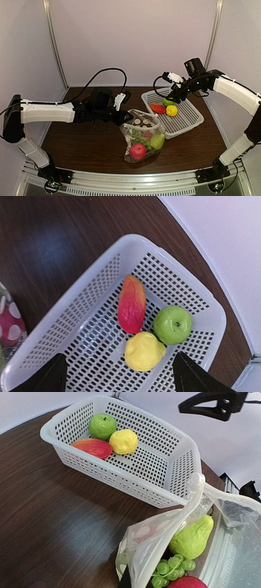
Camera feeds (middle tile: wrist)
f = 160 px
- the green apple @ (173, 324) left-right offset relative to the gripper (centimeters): right by 9.7
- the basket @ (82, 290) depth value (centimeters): 22.5
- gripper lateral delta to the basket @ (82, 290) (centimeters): left by 5.2
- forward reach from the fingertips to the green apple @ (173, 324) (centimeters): 14.8
